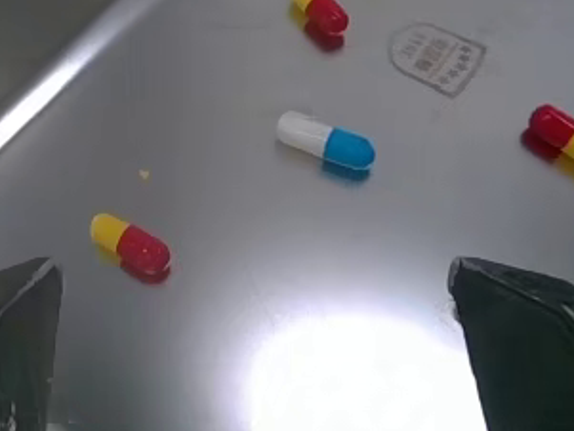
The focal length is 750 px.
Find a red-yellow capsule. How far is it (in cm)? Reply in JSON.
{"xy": [130, 245], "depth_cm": 15.9}
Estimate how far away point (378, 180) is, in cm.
17.1
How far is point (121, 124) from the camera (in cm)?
18.3
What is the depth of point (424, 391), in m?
0.14
